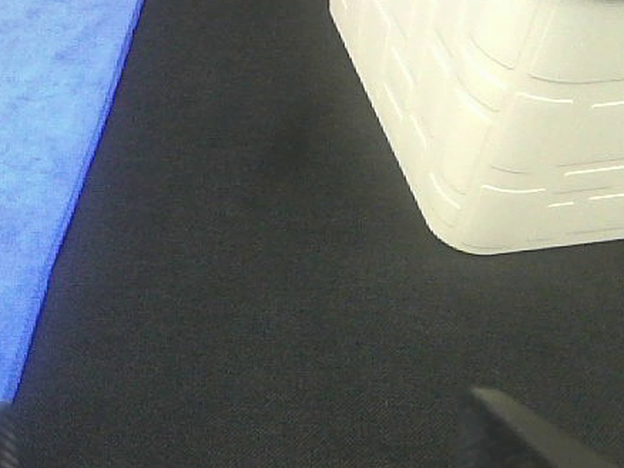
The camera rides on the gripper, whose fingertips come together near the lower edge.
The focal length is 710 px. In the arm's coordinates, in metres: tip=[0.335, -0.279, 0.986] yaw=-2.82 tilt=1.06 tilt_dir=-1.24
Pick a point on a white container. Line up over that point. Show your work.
White container: pixel (522, 67)
Going straight down, the gripper lands: below the picture
Offset right in the picture ≈ 0.134 m
Offset up in the picture ≈ 0.218 m
Picture right, in the arm's axes = (cos(yaw), sin(yaw)) = (cos(-2.82), sin(-2.82)) = (-0.949, -0.316)
Picture up, in the arm's axes = (-sin(yaw), cos(yaw)) = (0.316, -0.949)
Move = offset right × picture right + offset up × picture up = 0.134 × (-0.949, -0.316) + 0.218 × (0.316, -0.949) = (-0.058, -0.249) m
Goal = tip + move = (0.335, -0.279) + (-0.058, -0.249) = (0.277, -0.528) m
Distance to move = √((-0.058)² + (-0.249)²) = 0.256 m
Lined up before the move (within 0.02 m)? 0.256 ≥ 0.02, so no
